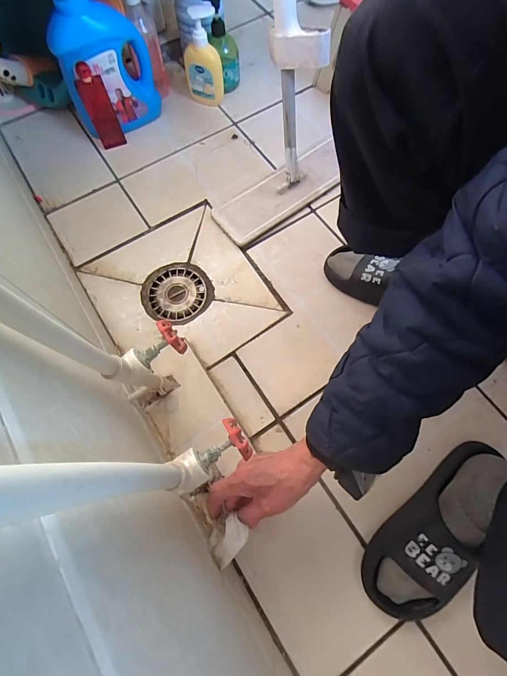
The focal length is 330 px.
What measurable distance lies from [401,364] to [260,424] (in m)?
0.291

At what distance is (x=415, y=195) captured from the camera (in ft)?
1.083

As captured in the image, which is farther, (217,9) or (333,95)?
(217,9)

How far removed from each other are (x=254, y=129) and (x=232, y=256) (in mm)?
342

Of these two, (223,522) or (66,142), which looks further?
(66,142)

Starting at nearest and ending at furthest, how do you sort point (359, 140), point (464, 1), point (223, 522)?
1. point (464, 1)
2. point (359, 140)
3. point (223, 522)

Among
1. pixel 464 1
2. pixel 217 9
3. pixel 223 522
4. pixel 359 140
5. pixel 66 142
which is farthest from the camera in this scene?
pixel 66 142

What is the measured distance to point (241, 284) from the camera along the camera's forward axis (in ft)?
2.069

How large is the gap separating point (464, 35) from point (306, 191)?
464 millimetres

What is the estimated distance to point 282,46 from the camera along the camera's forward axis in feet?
1.590

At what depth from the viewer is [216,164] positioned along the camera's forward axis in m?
0.712

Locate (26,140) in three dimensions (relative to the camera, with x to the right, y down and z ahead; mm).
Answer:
(-508, -443, 726)

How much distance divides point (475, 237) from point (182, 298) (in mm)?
480

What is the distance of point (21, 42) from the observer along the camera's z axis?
30.33 inches

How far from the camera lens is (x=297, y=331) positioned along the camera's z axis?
0.596 m

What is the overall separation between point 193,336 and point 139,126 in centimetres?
51.6

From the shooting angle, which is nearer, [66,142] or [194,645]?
[194,645]

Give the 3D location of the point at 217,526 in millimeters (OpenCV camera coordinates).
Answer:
(-46, 237, 426)

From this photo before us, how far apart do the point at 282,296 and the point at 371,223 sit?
0.252 meters

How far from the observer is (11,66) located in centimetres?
66.5

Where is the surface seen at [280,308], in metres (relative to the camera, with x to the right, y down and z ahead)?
(0.050, -0.056, 0.614)

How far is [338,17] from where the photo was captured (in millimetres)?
660

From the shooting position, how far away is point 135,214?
67.0 centimetres
